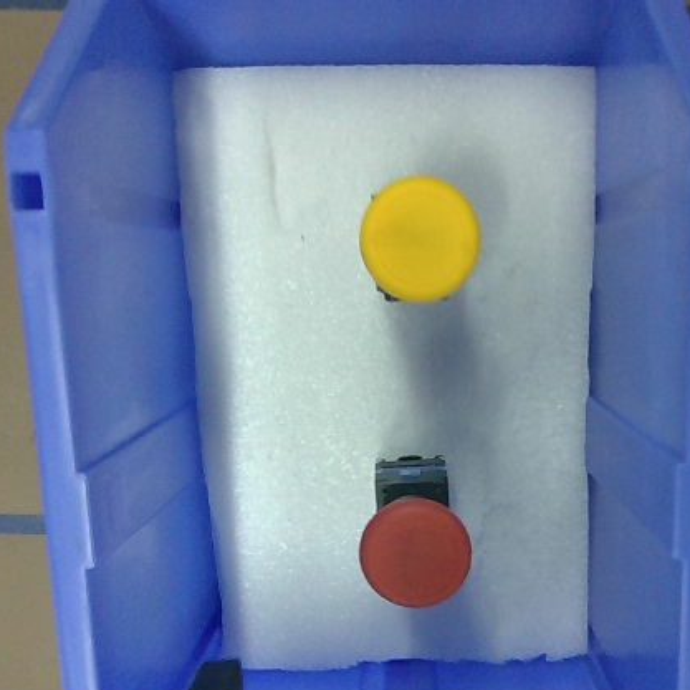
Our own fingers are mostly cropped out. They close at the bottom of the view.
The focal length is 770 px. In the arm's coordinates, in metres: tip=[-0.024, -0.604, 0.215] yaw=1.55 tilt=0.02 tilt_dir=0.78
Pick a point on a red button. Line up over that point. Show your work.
Red button: pixel (416, 550)
Going straight down, the gripper lands at: (447, 534)
Offset right in the picture ≈ -0.011 m
Offset up in the picture ≈ -0.005 m
Picture right, in the arm's axes = (cos(yaw), sin(yaw)) = (cos(1.55), sin(1.55)) = (0.021, 1.000)
Picture up, in the arm's axes = (-sin(yaw), cos(yaw)) = (-1.000, 0.021)
Move = offset right * picture right + offset up * picture up = -0.011 * (0.021, 1.000) + (-0.005) * (-1.000, 0.021) = (0.005, -0.011) m
New position = tip + move = (-0.024, -0.604) + (0.005, -0.011) = (-0.019, -0.615) m
Distance to move = sqrt(0.005^2 + (-0.011)^2) = 0.012 m
Already lined up (within 0.02 m)? 0.012 < 0.02, so yes
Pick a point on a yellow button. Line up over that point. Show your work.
Yellow button: pixel (419, 232)
Going straight down, the gripper lands at: (447, 534)
Offset right in the picture ≈ -0.007 m
Offset up in the picture ≈ 0.100 m
Picture right, in the arm's axes = (cos(yaw), sin(yaw)) = (cos(1.55), sin(1.55)) = (0.021, 1.000)
Picture up, in the arm's axes = (-sin(yaw), cos(yaw)) = (-1.000, 0.021)
Move = offset right * picture right + offset up * picture up = -0.007 * (0.021, 1.000) + 0.100 * (-1.000, 0.021) = (-0.100, -0.005) m
New position = tip + move = (-0.024, -0.604) + (-0.100, -0.005) = (-0.124, -0.609) m
Distance to move = sqrt((-0.100)^2 + (-0.005)^2) = 0.100 m
Already lined up (within 0.02 m)? 0.100 >= 0.02, so no
